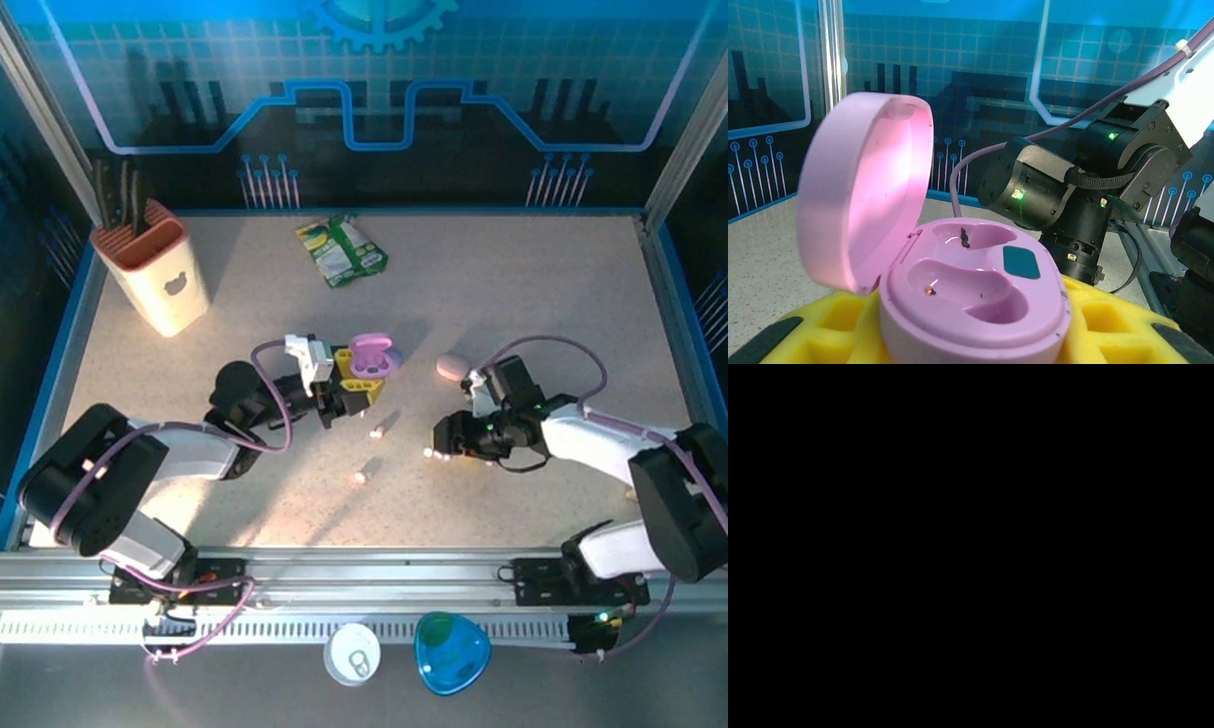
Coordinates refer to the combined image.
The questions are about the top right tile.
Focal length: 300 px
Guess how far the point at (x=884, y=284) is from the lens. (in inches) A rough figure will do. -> 3 in.
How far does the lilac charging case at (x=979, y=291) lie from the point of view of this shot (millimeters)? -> 72 mm.
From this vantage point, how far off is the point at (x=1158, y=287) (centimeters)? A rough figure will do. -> 44 cm.
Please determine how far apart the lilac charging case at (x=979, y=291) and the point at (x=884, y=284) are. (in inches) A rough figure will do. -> 1 in.
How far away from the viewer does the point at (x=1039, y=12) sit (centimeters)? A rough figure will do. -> 60 cm.
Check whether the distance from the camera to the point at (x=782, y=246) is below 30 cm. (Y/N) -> N.
